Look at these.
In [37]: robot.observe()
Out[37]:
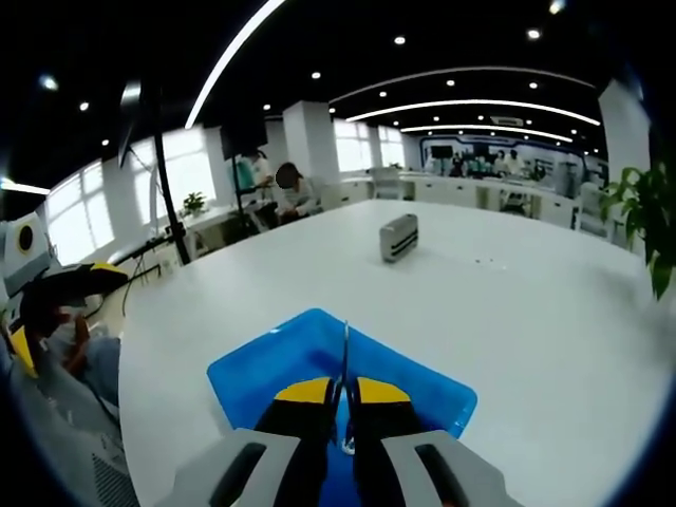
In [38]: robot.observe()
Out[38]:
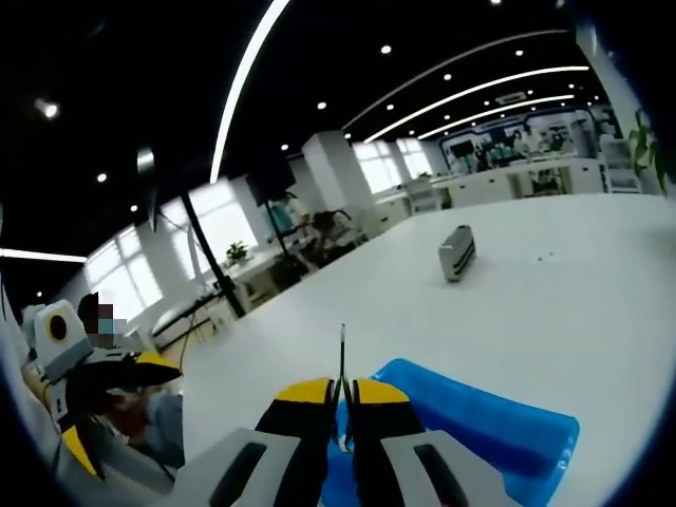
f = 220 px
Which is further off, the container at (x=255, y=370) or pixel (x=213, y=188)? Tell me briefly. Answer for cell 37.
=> Of the container at (x=255, y=370) and pixel (x=213, y=188), the one with the larger depth is pixel (x=213, y=188).
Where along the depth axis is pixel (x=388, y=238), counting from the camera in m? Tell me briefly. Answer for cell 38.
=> The camera is separated from pixel (x=388, y=238) by 0.86 m.
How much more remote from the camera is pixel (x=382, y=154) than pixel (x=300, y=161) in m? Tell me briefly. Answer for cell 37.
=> Pixel (x=382, y=154) sits deeper in the scene than pixel (x=300, y=161), by 1.79 m.
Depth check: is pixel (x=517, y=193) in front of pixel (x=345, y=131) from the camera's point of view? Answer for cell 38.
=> Yep.
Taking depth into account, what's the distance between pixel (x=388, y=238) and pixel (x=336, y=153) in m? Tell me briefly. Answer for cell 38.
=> In the real scene, pixel (x=388, y=238) and pixel (x=336, y=153) are separated by 3.58 m, point to point.
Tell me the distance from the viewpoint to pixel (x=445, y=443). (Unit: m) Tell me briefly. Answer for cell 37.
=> The camera sees pixel (x=445, y=443) at a depth of 0.05 m.
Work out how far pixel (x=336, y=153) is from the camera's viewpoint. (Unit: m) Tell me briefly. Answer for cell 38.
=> The range from the camera to pixel (x=336, y=153) is 3.77 m.
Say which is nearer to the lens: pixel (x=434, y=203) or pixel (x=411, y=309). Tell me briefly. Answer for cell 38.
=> Of pixel (x=434, y=203) and pixel (x=411, y=309), the camera is closer to pixel (x=411, y=309).
